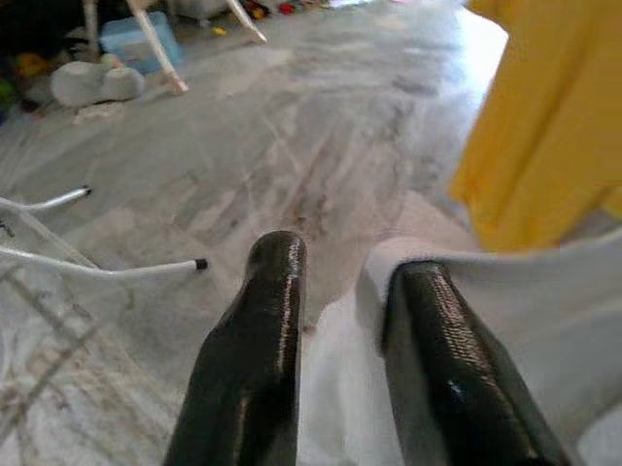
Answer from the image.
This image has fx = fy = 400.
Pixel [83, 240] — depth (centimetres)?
109.8 cm.
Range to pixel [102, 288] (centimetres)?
98.4 cm.
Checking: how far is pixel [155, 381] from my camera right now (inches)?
32.5 in.
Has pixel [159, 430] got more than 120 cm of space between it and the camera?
No.
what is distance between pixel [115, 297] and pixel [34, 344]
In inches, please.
7.6 in.
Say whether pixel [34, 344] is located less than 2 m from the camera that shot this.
Yes.
